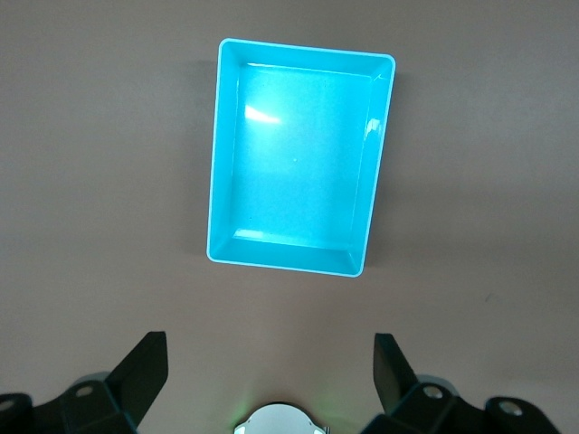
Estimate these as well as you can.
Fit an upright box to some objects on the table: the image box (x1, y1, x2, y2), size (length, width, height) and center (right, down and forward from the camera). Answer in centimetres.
1. blue plastic tray: [207, 39, 395, 277], [32.5, 24.8, 8.8], [1.0, -8.6, 56.4] cm

